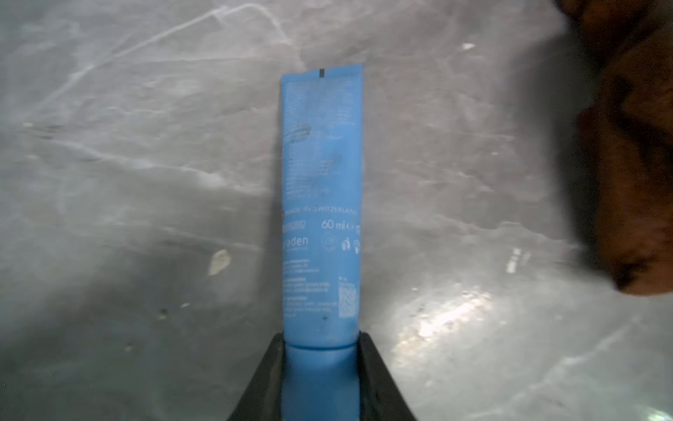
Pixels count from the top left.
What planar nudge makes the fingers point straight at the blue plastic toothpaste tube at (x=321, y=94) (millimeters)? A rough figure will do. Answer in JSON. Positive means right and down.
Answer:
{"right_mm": -3, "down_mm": -84}
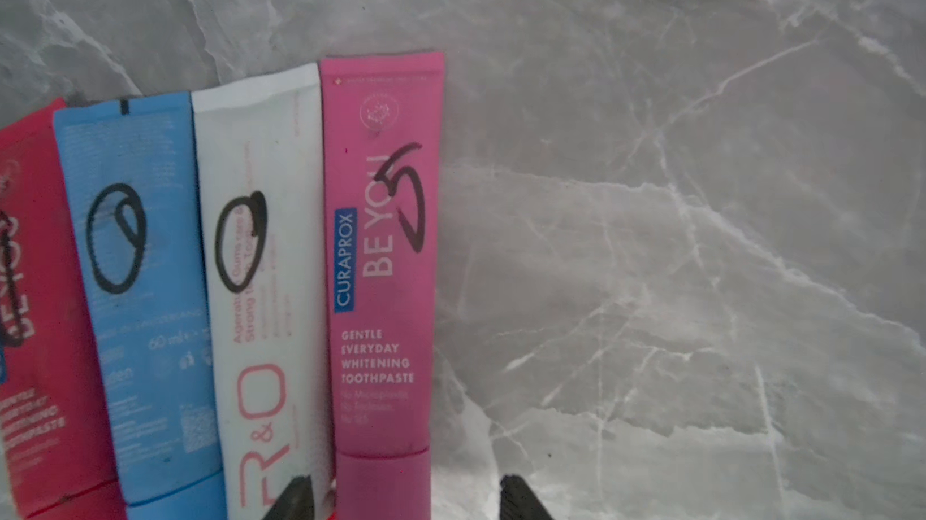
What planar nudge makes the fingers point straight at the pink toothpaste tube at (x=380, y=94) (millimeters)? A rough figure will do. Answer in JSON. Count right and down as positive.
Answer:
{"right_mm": -12, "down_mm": -83}
